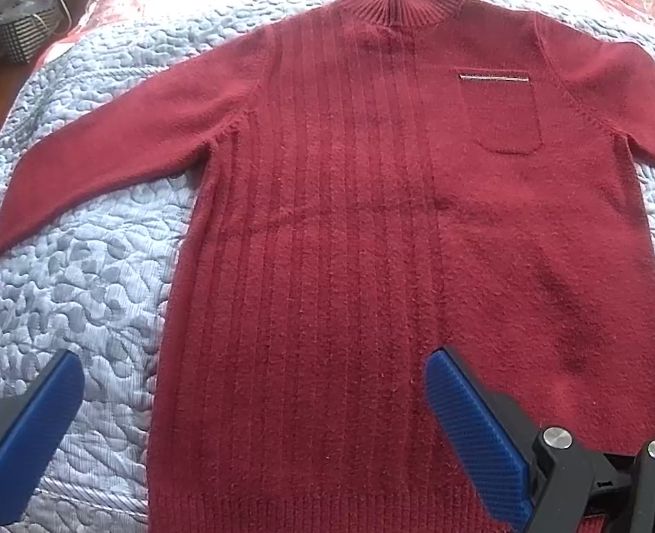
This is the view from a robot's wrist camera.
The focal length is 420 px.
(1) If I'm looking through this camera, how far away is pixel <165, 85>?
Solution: 43.8 cm or so.
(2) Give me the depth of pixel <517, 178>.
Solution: Estimated at 38.5 cm.
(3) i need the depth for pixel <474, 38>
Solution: Depth: 42.6 cm.
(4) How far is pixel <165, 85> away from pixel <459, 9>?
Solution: Looks like 36.8 cm.
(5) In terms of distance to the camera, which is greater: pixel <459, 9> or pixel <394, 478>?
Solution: Pixel <459, 9> is the farther one.
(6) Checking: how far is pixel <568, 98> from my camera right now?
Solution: 40.0 cm from the camera.
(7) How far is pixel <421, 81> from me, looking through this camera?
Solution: Depth: 42.5 cm.
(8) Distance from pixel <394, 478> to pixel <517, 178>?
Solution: Roughly 29.3 cm.
